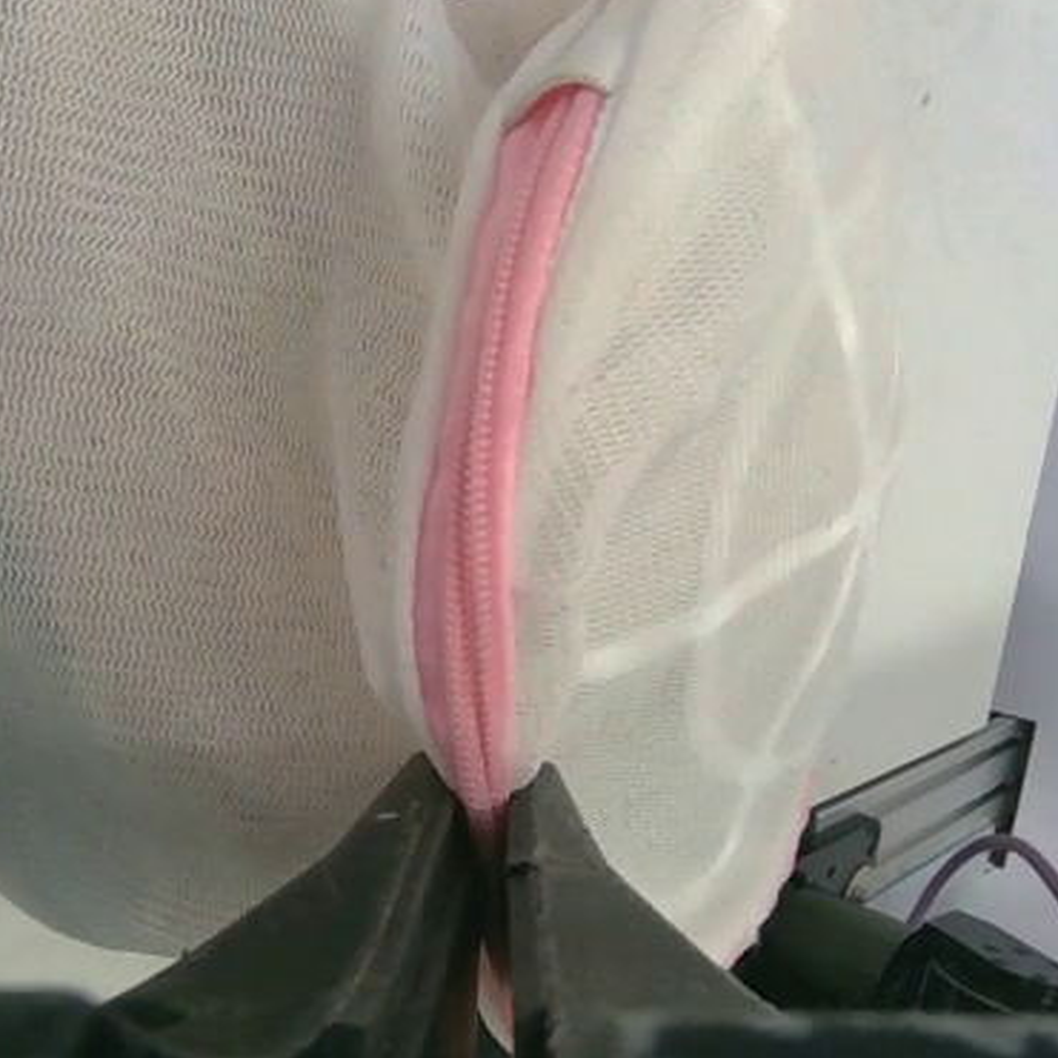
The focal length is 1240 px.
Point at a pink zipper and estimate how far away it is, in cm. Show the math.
Location: (487, 510)
Edge pixels: (449, 782), (540, 93)
Apparent size = √((540 − 449)² + (782 − 93)²) = 695 px
Physical size ≈ 6.8 cm
Depth = focal length × physical size ÷ apparent size = 1240 × 6.8 ÷ 695 = 12.1 cm
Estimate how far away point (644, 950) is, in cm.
8.6
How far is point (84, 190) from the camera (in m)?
0.13
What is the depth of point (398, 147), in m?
0.13
